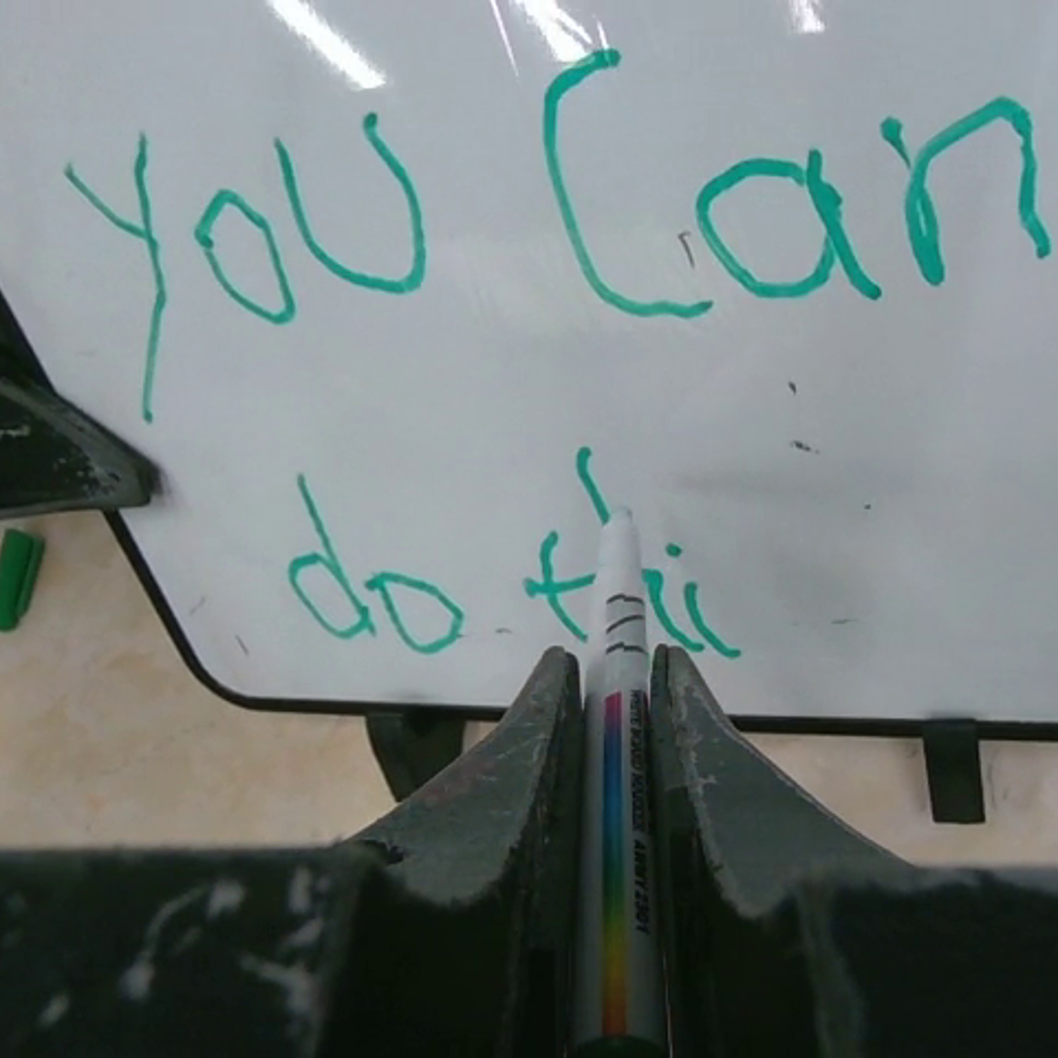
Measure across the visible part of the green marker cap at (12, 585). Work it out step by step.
Physical size ≈ 4.1 cm
Endpoints: (1, 631), (27, 532)
Apparent size = √((27 - 1)² + (631 - 532)²) = 102 px
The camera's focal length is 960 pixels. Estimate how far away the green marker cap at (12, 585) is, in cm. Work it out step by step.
Distance = focal length · physical size / apparent size = 960 · 4.1 / 102 = 38.6 cm
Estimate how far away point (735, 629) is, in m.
0.235
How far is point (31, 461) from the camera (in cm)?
26.0
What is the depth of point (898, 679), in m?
0.228
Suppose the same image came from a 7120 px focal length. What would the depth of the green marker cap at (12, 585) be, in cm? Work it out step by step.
Distance = focal length · physical size / apparent size = 7120 · 4.1 / 102 = 286.2 cm
